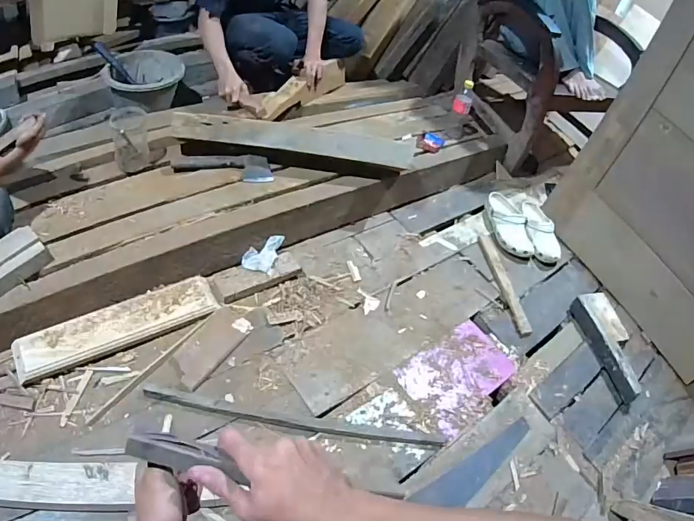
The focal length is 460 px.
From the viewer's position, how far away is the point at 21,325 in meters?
0.783

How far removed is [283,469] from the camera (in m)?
0.331

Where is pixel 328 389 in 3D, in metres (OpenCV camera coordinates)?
(-0.039, 0.269, 0.941)

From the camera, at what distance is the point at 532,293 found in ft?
4.071

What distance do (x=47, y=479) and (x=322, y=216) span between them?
2.922ft

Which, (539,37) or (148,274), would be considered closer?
(148,274)

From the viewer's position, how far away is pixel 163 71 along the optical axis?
57.89 inches

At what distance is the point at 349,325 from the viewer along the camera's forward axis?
105.2 cm

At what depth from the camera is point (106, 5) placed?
53.16 inches

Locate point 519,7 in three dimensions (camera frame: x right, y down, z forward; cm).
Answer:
(61.9, -89.0, 137.5)

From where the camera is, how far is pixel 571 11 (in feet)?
4.062

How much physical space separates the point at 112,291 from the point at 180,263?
177 mm

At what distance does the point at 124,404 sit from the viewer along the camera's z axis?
80.6 cm

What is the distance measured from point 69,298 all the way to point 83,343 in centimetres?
9.9

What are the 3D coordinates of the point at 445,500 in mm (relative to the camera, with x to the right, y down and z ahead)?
(197, 475, 814)

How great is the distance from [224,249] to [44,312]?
44.6 cm

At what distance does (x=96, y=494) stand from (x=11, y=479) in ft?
0.581

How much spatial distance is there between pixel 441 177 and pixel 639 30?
126.9 cm

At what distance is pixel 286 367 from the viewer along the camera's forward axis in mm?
946
